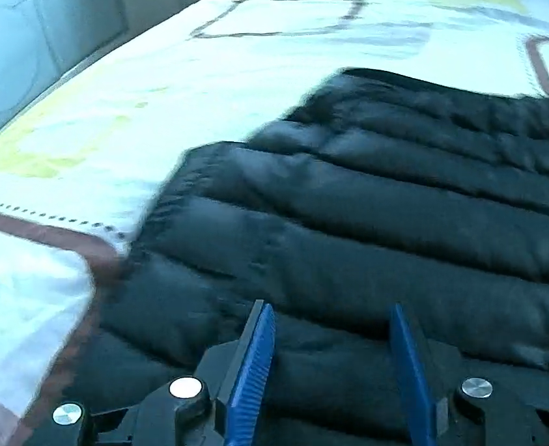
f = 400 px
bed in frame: True.
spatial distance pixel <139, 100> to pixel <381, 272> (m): 0.31
